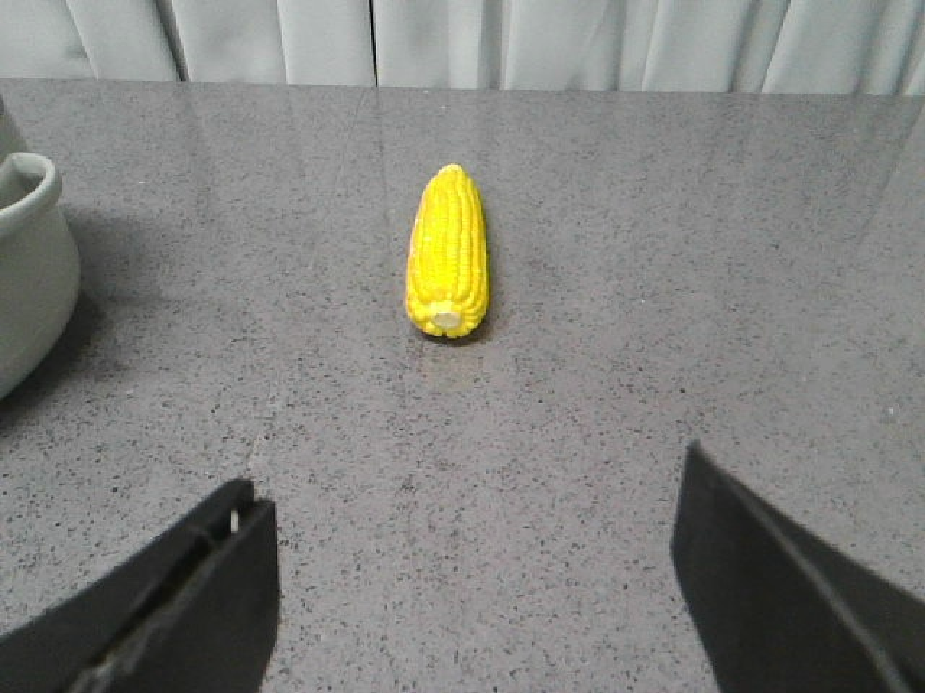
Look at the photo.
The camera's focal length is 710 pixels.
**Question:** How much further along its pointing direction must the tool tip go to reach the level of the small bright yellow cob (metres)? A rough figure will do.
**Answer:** 0.33

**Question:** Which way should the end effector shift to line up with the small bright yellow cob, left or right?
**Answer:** left

